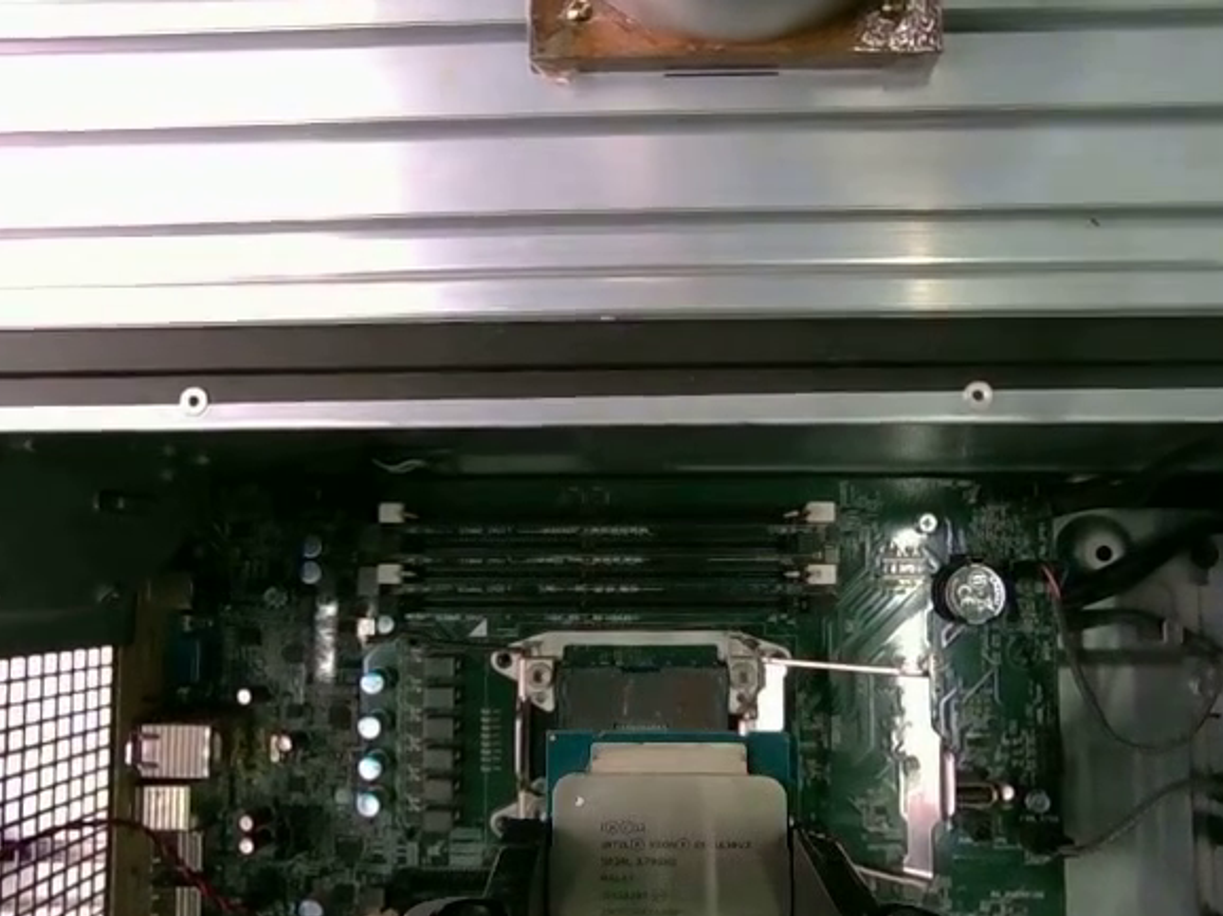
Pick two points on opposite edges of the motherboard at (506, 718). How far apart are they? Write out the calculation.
True span ≈ 30.2 cm
Edge pixels: (140, 741), (1054, 686)
Span in the image = √((1054 − 140)² + (741 − 686)²) = 916 px
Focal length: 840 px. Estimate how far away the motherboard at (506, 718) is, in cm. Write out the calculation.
Distance = focal length × true span / span in the image = 840 × 30.2 / 916 = 27.7 cm
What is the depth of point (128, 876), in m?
0.26
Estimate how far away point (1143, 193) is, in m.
0.32
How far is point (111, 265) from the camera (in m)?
0.33
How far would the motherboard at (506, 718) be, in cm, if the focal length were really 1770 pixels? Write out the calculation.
Distance = focal length × true span / span in the image = 1770 × 30.2 / 916 = 58.4 cm
